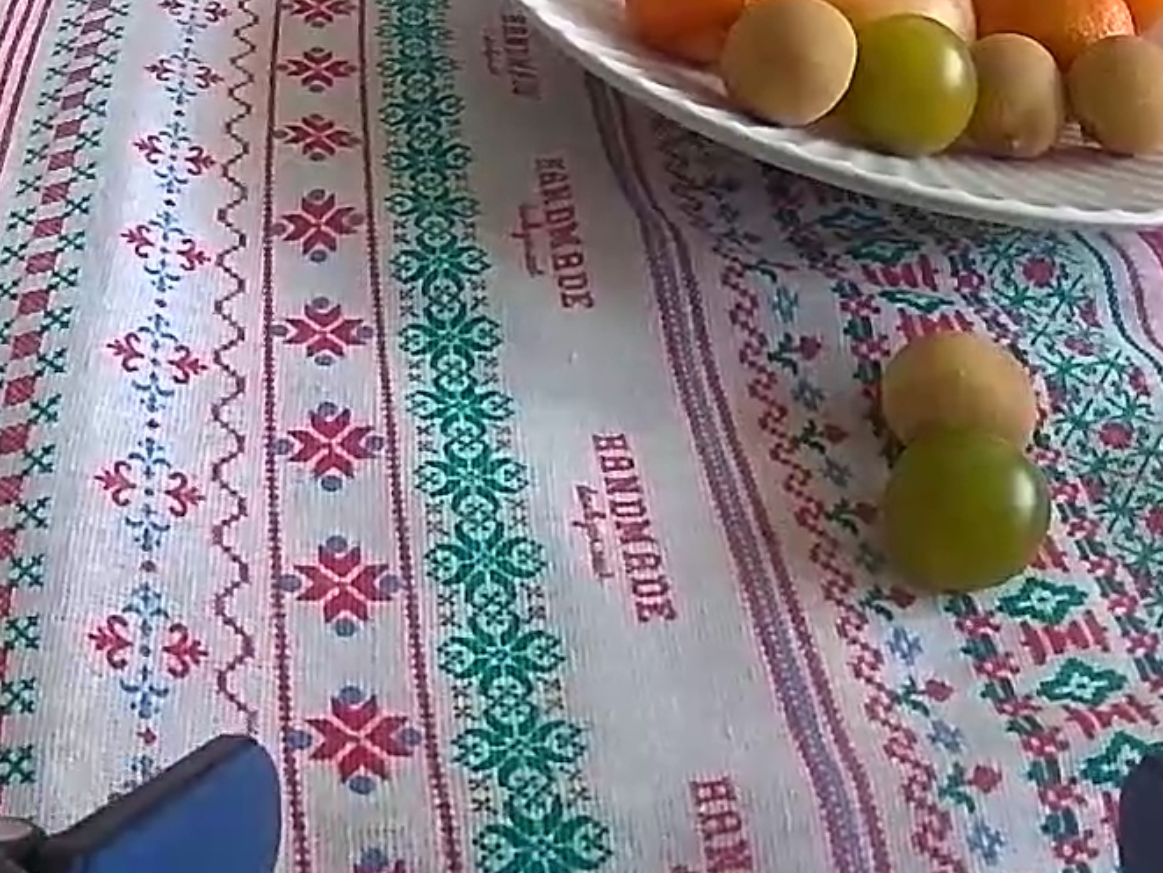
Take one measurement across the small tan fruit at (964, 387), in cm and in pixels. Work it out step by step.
Real size: about 2.8 cm
Endpoints: (880, 386), (1033, 388)
Apparent size = sqrt((1033 - 880)^2 + (388 - 386)^2) = 153 px
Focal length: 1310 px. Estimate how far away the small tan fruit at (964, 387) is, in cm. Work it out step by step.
Depth = focal length * real size / apparent size = 1310 * 2.8 / 153 = 24.0 cm
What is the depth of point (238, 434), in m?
0.217
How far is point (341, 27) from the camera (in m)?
0.301
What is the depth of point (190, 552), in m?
0.197
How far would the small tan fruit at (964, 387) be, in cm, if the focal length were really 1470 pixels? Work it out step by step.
Depth = focal length * real size / apparent size = 1470 * 2.8 / 153 = 26.9 cm
